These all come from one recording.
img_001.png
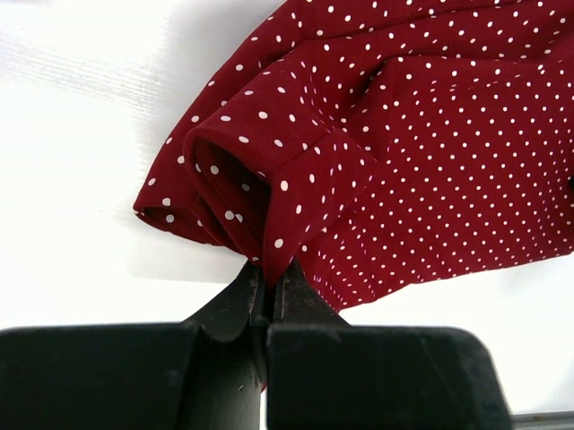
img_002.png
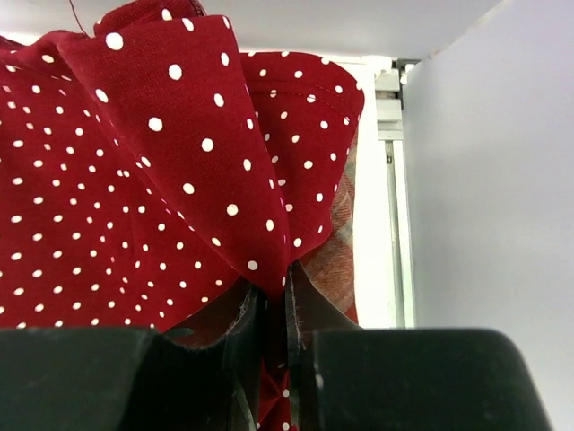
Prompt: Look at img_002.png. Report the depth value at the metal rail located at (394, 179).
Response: 32.5cm

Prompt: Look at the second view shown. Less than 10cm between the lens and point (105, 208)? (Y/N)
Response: N

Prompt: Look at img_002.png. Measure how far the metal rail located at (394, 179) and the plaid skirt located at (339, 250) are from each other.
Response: 12.2cm

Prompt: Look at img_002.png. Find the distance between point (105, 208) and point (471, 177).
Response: 26.6cm

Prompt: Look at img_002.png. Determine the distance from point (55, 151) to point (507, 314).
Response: 31.8cm

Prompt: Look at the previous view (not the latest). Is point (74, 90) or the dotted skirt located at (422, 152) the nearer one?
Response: point (74, 90)

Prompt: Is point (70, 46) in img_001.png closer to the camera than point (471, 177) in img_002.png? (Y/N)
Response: Y

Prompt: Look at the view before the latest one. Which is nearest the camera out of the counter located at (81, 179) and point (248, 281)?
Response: point (248, 281)

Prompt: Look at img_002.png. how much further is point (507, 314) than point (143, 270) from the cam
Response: 6.9cm

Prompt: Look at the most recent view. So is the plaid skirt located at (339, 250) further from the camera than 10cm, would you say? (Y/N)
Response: Y

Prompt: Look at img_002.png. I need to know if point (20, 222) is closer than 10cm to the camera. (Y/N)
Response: N

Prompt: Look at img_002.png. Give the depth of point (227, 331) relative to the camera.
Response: 7.3cm

